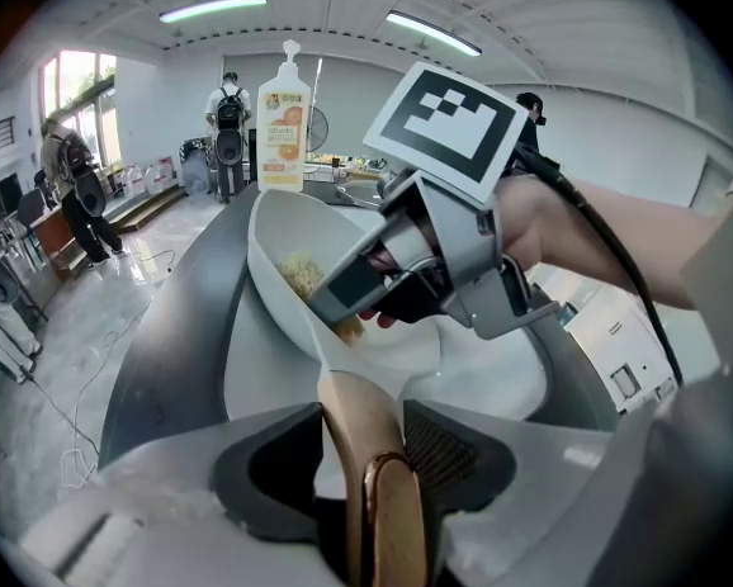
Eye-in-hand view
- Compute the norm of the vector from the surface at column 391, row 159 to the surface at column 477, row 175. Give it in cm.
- 4.7 centimeters
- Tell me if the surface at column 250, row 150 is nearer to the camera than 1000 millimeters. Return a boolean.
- false
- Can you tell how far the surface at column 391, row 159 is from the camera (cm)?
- 9.7 centimeters
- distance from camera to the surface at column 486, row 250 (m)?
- 0.094 meters
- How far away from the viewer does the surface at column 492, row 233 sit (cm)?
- 9.2 centimeters
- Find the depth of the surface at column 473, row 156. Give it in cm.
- 8.3 centimeters
